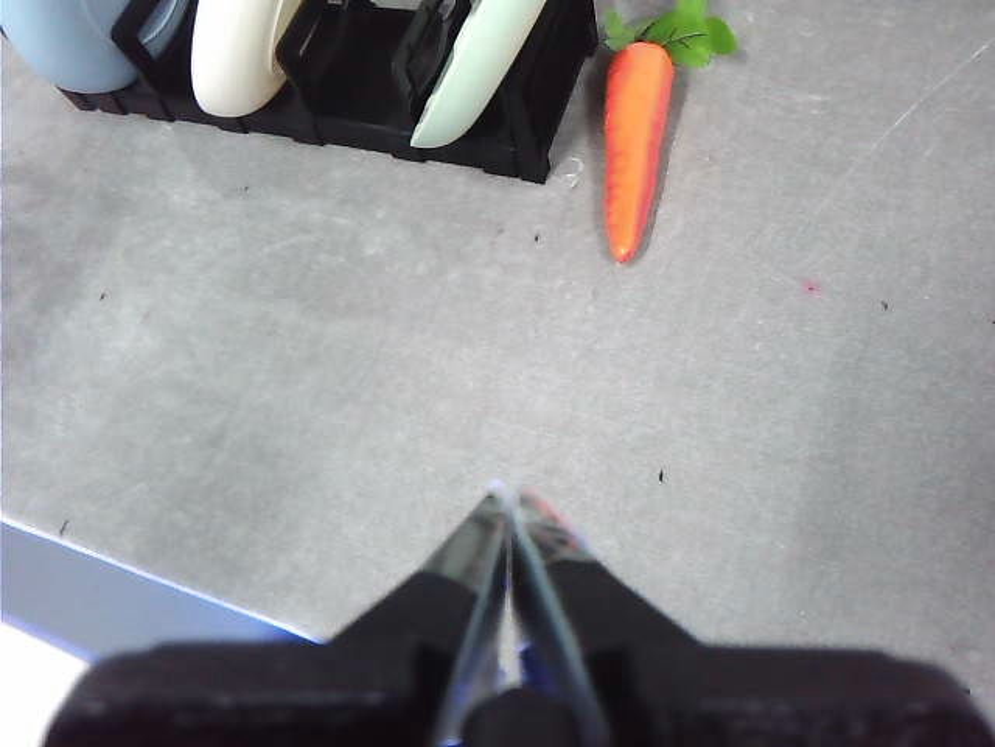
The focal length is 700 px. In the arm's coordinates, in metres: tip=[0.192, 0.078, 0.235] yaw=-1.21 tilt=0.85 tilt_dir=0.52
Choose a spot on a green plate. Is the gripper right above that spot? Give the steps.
Green plate: at (473, 70)
Spot straight below the gripper: (586, 636)
Error right in the image ~ -0.037 m
Error up in the image ~ 0.249 m
Image right, in the arm's axes = (cos(yaw), sin(yaw)) = (cos(-1.21), sin(-1.21)) = (0.353, -0.936)
Image up, in the arm's axes = (-sin(yaw), cos(yaw)) = (0.936, 0.353)
Move = error right * image right + error up * image up = -0.037 * (0.353, -0.936) + 0.249 * (0.936, 0.353) = (0.220, 0.123) m
Target = tip + move = (0.192, 0.078) + (0.220, 0.123) = (0.412, 0.201) m
Length of the move = sqrt(0.220**2 + 0.123**2) = 0.252 m
Lined up (within 0.02 m)? 0.252 >= 0.02, so no
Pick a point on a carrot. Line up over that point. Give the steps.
Carrot: at (635, 150)
Spot straight below the gripper: (586, 636)
Error right in the image ~ 0.041 m
Error up in the image ~ 0.260 m
Image right, in the arm's axes = (cos(yaw), sin(yaw)) = (cos(-1.21), sin(-1.21)) = (0.353, -0.936)
Image up, in the arm's axes = (-sin(yaw), cos(yaw)) = (0.936, 0.353)
Move = error right * image right + error up * image up = 0.041 * (0.353, -0.936) + 0.260 * (0.936, 0.353) = (0.258, 0.053) m
Target = tip + move = (0.192, 0.078) + (0.258, 0.053) = (0.450, 0.131) m
Length of the move = sqrt(0.258**2 + 0.053**2) = 0.263 m
Lined up before moving (within 0.02 m)? 0.263 >= 0.02, so no
